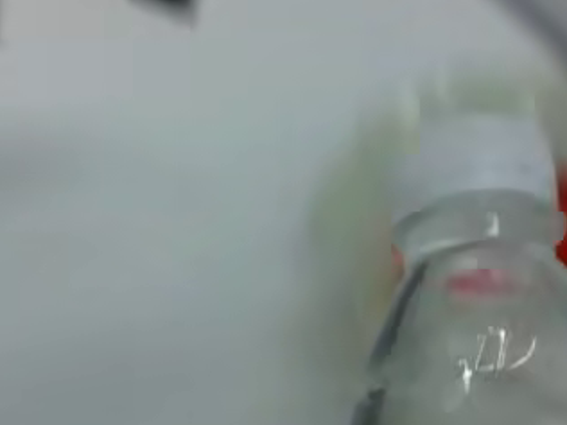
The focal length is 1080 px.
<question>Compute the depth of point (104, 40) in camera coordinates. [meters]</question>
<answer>0.616 m or so.</answer>
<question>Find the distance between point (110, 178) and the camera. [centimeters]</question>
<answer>I'd say 52.2 cm.</answer>
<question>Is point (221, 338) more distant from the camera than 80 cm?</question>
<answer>No.</answer>
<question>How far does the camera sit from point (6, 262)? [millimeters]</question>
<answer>Close to 474 mm.</answer>
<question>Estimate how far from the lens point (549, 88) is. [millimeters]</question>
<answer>Approximately 489 mm.</answer>
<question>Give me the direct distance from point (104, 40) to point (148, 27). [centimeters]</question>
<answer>Just about 2.7 cm.</answer>
